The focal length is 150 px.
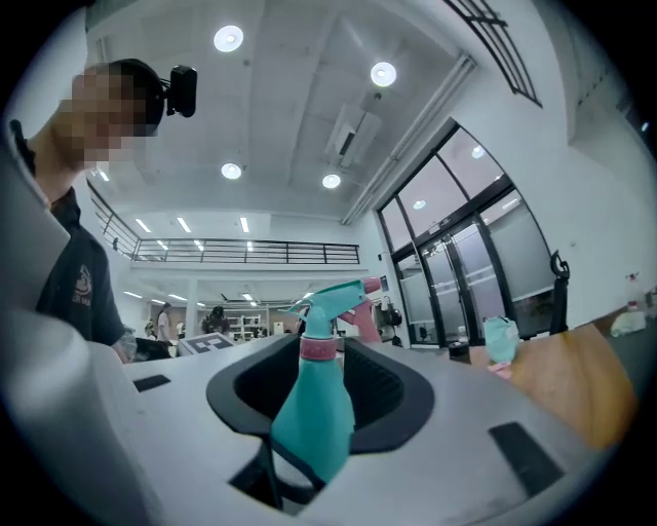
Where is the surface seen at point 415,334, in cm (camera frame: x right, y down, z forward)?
(204.6, 167.4, 307.9)

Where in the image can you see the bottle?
(314,411)

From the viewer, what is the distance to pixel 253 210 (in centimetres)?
367.4

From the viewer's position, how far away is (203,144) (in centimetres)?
245.9

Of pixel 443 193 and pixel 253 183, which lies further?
pixel 253 183

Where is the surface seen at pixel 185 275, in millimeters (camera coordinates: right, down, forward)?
(-3567, 366, 3130)

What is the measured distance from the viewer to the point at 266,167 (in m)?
3.443

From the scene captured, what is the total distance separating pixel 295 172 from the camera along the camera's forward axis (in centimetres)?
372.8

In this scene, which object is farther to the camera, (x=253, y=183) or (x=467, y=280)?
(x=253, y=183)

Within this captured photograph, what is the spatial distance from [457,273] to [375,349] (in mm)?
3322

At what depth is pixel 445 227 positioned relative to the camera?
2.546 meters

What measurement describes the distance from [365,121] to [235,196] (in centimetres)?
361.0

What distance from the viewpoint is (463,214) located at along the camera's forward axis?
2195mm

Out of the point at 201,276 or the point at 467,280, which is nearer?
the point at 467,280

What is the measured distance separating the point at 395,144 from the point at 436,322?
406.0cm

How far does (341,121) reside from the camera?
267.5 centimetres

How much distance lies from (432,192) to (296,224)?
3518 millimetres

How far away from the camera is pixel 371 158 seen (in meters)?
3.570
